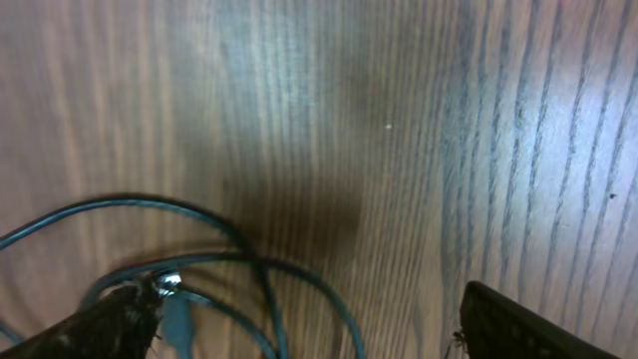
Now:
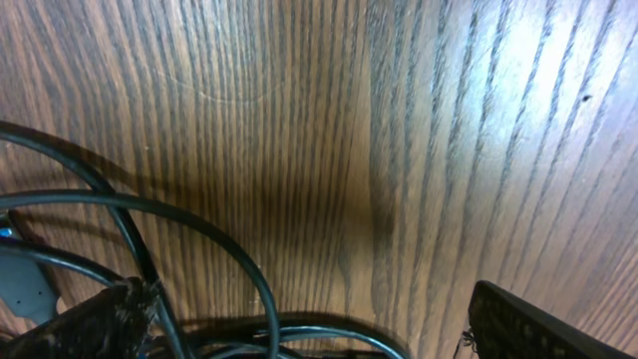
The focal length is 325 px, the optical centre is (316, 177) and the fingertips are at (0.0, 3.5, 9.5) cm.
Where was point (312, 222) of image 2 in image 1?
[394, 284]
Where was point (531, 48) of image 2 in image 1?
[562, 161]
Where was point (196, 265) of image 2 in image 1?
[299, 315]
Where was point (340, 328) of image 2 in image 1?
out of view
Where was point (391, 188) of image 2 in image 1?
[457, 261]
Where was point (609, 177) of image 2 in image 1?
out of view
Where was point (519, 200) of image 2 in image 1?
[567, 275]
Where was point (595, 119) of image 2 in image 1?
[623, 212]
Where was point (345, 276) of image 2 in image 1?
[418, 334]
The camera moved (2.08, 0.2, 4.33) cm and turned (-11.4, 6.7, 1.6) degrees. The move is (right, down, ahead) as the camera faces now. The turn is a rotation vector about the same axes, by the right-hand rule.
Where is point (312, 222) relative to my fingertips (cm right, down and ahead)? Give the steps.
Match in image 1: (394, 284)
Lens distortion: small
With the camera's turn undone = (394, 284) rotated by (11.4, -6.7, -1.6) degrees = (354, 213)
Disparity in x = 354 − 312 = 42 px
Pixels from centre = 354 − 316 = 38 px
Depth = (focal length × move right − pixels from centre × move ahead) / disparity = (325 × 2.08 − 38 × 4.33) / 42 = (676 − 164.54) / 42 = 511.46 / 42 = 12.2 cm
Right of the camera = (x − centre x) × depth / focal length = (312 − 316) × 12.2 / 325 = -0.2 cm
Down from the camera = (y − centre y) × depth / focal length = (222 − 177) × 12.2 / 325 = 1.7 cm
From the fingertips = (right, down, depth) − fingertips = (-0.2, 1.7, 12.2) − (0.0, 3.5, 9.5) = (-0.2, -1.8, 2.7) cm
Between the fingers? no
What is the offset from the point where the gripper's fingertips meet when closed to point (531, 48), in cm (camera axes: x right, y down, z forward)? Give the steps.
Match in image 1: (562, 161)
Lens distortion: small
With the camera's turn undone = (562, 161) rotated by (11.4, -6.7, -1.6) degrees = (512, 92)
Disparity in y = 92 − 48 = 44 px
Pixels from centre = 92 − 177 = -85 px
Depth = (focal length × move down − pixels from centre × move ahead) / disparity = (325 × 0.2 − (-85) × 4.33) / 44 = (65 − (-368.05)) / 44 = 433.05 / 44 = 9.8 cm
Right of the camera = (x − centre x) × depth / focal length = (531 − 316) × 9.8 / 325 = 6.5 cm
Down from the camera = (y − centre y) × depth / focal length = (48 − 177) × 9.8 / 325 = -3.9 cm
From the fingertips = (right, down, depth) − fingertips = (6.5, -3.9, 9.8) − (0.0, 3.5, 9.5) = (6.5, -7.4, 0.3) cm
Between the fingers? no
